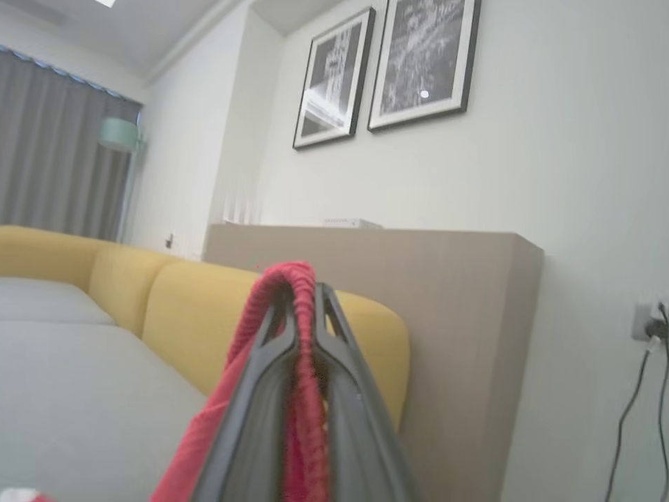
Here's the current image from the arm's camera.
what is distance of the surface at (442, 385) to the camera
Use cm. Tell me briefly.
The surface at (442, 385) lies at roughly 82.6 cm from the camera.
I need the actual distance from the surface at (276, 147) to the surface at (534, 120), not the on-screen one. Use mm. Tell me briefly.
Between the surface at (276, 147) and the surface at (534, 120), the distance is 1321 mm.
